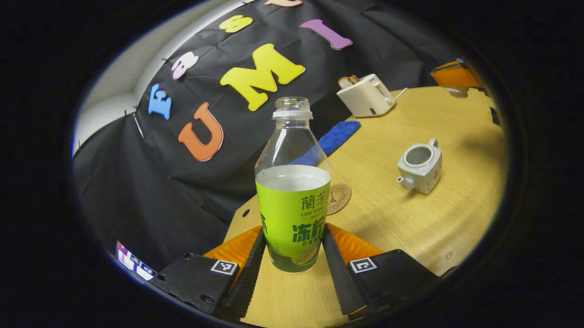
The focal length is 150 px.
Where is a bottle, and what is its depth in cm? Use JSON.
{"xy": [293, 165], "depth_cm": 9.6}
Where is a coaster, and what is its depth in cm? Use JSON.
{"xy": [339, 198], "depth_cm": 28.1}
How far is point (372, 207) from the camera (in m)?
0.210
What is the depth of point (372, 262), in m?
0.061
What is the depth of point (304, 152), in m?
0.098
